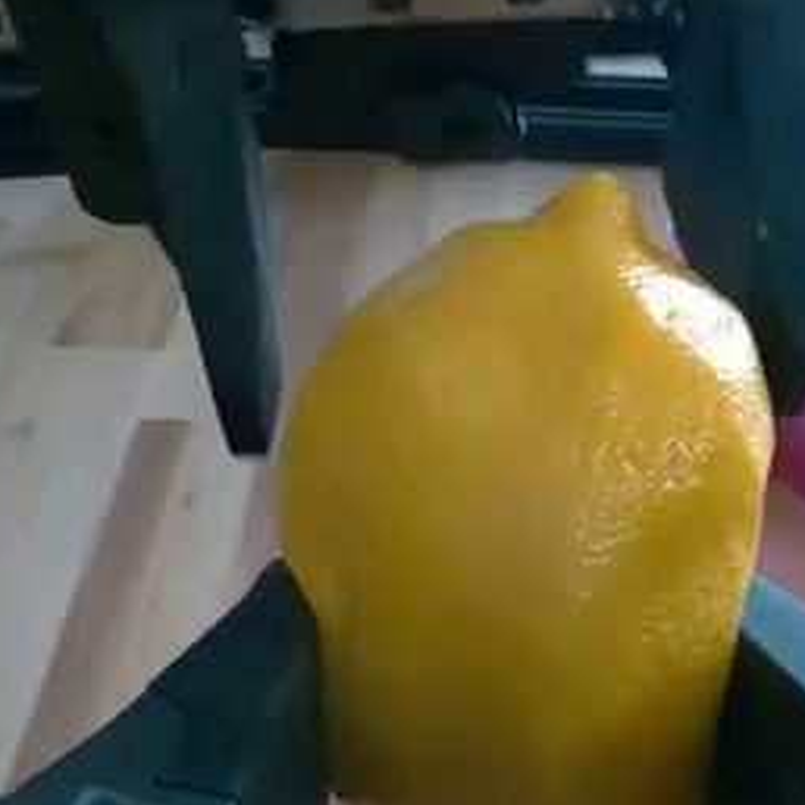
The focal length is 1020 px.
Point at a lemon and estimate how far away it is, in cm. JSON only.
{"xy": [524, 458], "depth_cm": 7.9}
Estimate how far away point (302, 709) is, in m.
0.071
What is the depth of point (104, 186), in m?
0.150
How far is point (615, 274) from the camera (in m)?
0.085
